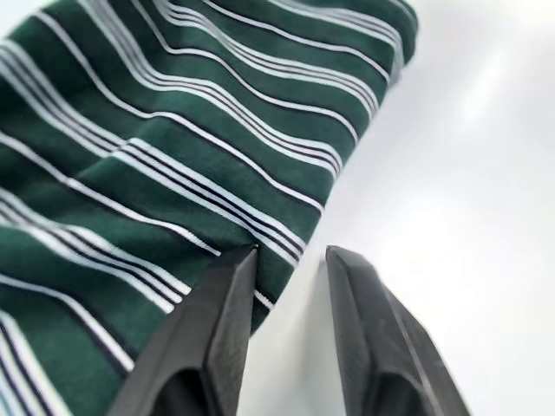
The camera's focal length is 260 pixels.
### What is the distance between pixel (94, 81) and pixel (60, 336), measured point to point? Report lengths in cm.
~9.4cm

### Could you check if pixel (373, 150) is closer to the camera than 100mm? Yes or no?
no

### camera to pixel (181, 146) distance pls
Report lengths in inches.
3.8in, roughly.

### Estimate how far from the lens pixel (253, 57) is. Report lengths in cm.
About 12.1cm from the camera.

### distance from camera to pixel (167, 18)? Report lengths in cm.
It's about 11.8cm away.

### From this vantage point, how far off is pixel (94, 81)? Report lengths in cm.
Close to 10.4cm.

